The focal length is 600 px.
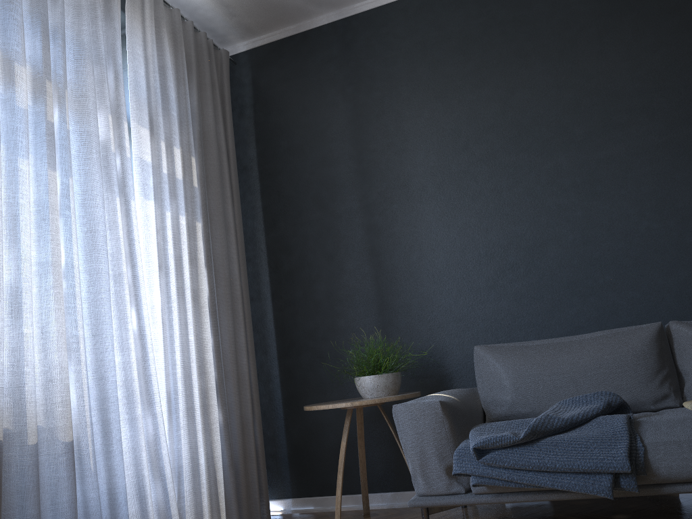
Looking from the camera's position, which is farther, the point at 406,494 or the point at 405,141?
the point at 405,141

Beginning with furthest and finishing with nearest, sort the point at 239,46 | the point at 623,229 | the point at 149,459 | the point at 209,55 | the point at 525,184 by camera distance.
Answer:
the point at 239,46 > the point at 209,55 > the point at 525,184 > the point at 623,229 > the point at 149,459

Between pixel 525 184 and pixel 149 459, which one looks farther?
pixel 525 184

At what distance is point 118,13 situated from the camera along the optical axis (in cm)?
271

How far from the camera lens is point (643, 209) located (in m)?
3.05

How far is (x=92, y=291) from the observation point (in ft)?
7.42

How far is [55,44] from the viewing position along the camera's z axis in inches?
91.2

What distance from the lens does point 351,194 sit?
361 cm

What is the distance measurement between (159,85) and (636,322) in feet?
8.61

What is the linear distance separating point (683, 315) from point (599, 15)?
166 cm

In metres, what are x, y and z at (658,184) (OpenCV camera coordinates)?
(1.58, -0.43, 3.04)

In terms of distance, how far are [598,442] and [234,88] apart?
3.09 metres

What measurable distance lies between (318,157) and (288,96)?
477mm

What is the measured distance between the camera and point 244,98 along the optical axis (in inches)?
156

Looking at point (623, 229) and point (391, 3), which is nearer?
point (623, 229)

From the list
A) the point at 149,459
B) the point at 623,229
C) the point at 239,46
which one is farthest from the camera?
the point at 239,46

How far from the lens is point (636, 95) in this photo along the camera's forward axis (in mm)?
3130

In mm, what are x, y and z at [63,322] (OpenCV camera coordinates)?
(-978, 185, 2072)

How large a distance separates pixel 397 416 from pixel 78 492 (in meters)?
1.20

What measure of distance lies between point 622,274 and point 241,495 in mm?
2214

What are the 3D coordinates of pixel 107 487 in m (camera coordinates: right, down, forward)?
(-0.86, 0.79, 2.16)

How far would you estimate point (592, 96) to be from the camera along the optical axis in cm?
321

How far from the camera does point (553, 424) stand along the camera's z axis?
2.26 meters
